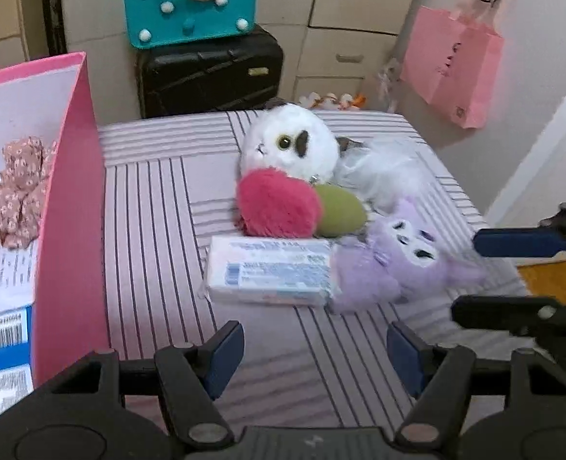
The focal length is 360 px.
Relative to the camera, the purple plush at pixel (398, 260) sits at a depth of 9.3 in.
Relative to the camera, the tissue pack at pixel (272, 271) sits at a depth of 8.9 in.
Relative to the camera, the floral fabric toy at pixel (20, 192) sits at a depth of 8.5 in.
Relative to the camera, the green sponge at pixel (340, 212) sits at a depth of 10.3 in.
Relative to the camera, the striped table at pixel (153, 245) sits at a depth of 10.0 in.
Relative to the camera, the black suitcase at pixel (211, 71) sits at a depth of 30.3 in.
